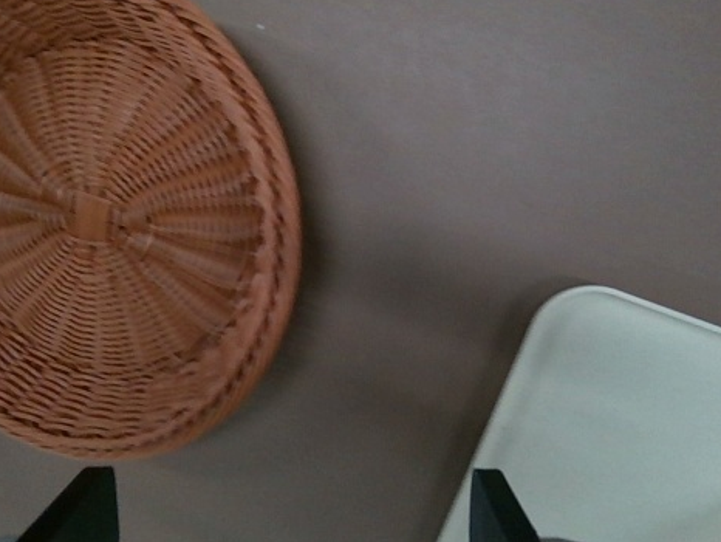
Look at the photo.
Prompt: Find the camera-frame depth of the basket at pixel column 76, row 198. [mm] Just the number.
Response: 382

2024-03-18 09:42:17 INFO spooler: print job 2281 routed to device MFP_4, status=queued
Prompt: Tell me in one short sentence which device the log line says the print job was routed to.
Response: The print job was routed to device MFP_4.

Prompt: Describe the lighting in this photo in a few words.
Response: Dim, with soft shadows

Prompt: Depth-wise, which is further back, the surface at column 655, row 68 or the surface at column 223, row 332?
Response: surface at column 223, row 332

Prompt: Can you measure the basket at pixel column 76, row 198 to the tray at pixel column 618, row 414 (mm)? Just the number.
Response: 359

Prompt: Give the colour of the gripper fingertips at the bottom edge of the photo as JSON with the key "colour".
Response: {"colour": "black"}

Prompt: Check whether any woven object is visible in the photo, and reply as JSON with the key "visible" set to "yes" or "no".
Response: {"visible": "yes"}

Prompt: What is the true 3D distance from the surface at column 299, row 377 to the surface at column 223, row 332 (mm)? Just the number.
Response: 57

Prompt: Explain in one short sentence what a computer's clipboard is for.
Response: A clipboard temporarily holds copied or cut data so that it can be pasted elsewhere.

